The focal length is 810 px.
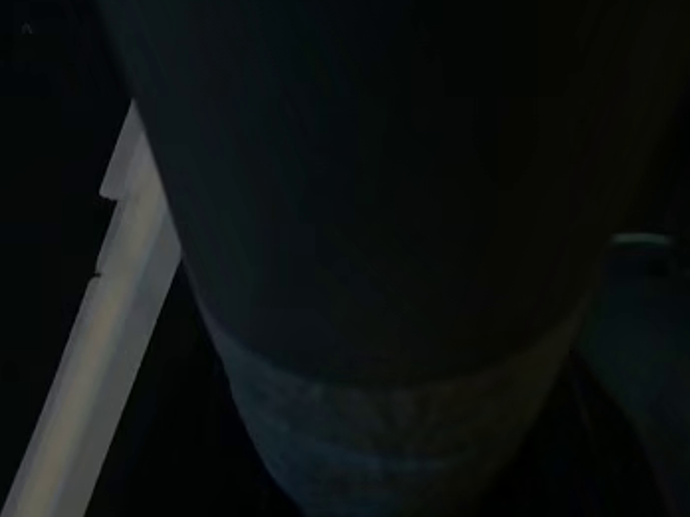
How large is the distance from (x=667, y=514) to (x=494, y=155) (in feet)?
0.114

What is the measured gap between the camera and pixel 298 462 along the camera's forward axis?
0.066 meters

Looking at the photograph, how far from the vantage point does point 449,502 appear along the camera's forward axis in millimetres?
70

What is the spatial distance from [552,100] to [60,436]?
558 mm

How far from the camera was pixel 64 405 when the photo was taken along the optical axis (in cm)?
55.1

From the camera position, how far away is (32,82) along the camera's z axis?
0.512 m

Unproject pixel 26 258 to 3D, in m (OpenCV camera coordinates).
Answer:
(-0.212, 0.000, 0.535)

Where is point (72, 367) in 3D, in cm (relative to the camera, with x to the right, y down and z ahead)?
(-18.4, 7.3, 54.9)

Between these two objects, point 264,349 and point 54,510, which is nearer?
point 264,349

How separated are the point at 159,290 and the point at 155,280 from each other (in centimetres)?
1.1

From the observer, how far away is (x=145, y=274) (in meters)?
0.541

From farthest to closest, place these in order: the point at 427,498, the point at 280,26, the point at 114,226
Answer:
the point at 114,226 > the point at 427,498 > the point at 280,26

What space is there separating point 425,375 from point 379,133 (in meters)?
0.017

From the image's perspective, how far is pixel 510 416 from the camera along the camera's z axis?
0.210ft

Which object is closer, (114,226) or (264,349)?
(264,349)

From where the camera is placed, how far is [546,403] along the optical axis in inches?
2.75

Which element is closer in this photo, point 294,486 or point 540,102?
point 540,102

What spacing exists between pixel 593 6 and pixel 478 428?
3.3 cm

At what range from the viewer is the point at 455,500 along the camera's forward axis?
0.070 meters

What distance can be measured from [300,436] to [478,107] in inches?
1.16

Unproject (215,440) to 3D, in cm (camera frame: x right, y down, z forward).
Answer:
(-1.1, 1.5, 6.8)

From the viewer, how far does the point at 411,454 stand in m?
0.063

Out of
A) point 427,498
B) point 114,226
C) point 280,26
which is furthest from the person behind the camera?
point 114,226
